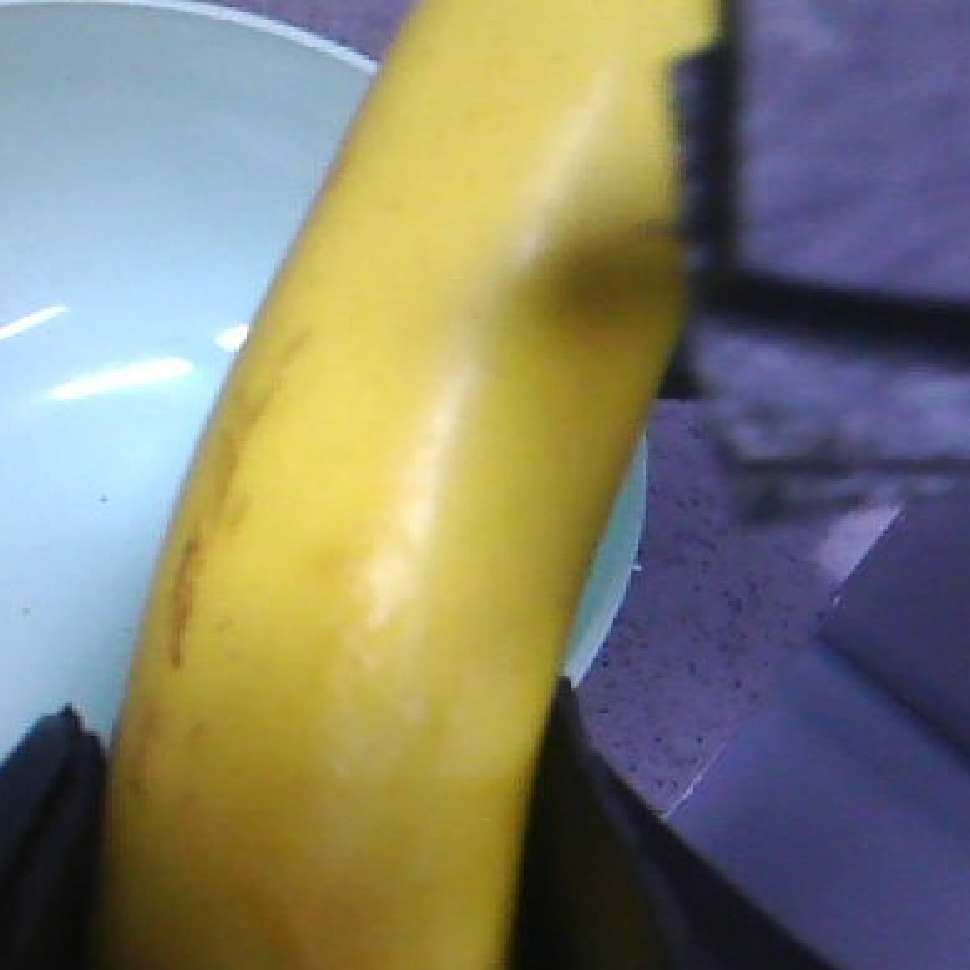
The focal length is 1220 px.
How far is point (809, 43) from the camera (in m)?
0.060
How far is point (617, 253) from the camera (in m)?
0.100
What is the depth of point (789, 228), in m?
0.062
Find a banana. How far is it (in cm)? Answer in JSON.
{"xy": [425, 425], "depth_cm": 9.6}
